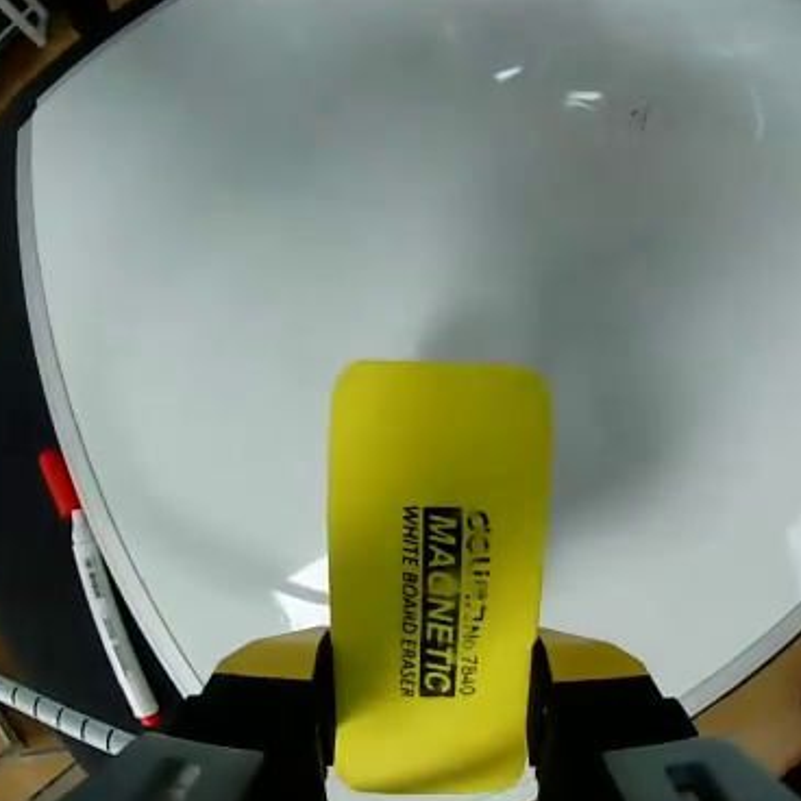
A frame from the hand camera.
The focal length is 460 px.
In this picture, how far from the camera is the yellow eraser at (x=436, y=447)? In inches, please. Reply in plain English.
Maybe 3.6 inches.
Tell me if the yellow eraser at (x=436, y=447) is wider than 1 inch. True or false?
True
